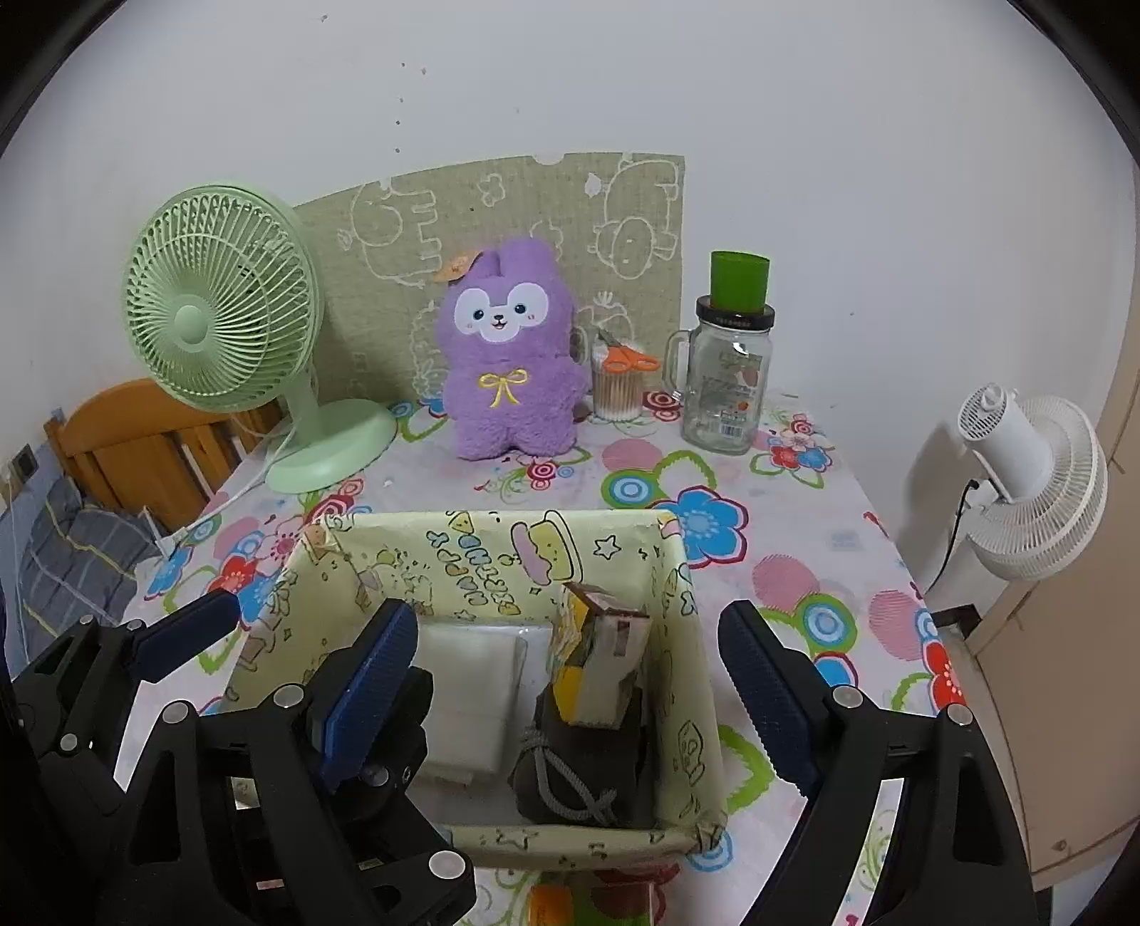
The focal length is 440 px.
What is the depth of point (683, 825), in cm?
10.7
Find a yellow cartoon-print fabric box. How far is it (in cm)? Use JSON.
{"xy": [477, 567], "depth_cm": 22.5}
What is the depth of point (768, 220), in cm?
37.9
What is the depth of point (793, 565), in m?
0.29
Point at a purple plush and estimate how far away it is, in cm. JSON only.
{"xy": [512, 387], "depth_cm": 38.2}
